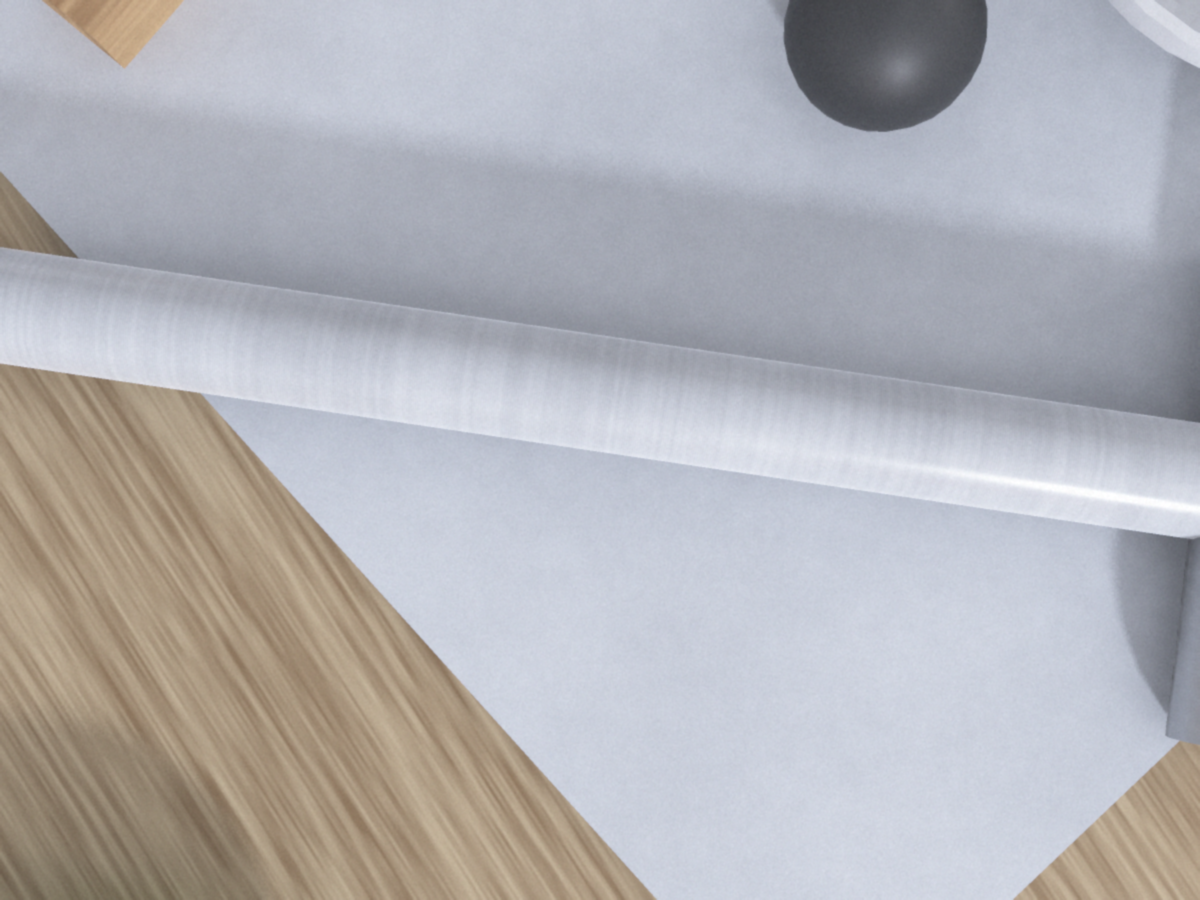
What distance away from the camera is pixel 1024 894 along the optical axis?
324 millimetres

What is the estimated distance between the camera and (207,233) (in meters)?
0.332

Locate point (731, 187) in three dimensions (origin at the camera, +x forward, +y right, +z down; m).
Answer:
(0.332, 0.030, -0.060)

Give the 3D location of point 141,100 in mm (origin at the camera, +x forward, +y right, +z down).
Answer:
(334, -105, -80)

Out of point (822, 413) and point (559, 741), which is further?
point (559, 741)

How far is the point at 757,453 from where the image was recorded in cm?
30.6

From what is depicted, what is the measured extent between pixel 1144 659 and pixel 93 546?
0.236m

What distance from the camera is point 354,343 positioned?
304 millimetres

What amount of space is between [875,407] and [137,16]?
0.183 meters

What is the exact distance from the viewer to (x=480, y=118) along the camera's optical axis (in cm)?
33.4

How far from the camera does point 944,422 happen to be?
11.93 inches

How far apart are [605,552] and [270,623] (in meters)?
0.077

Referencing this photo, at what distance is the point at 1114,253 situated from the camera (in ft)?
1.087

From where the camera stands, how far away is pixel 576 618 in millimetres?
326

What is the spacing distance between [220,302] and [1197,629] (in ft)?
0.708

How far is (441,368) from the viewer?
304mm

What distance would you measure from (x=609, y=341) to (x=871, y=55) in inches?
3.10

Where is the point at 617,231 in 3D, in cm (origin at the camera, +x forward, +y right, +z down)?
(33.2, 0.4, -5.0)
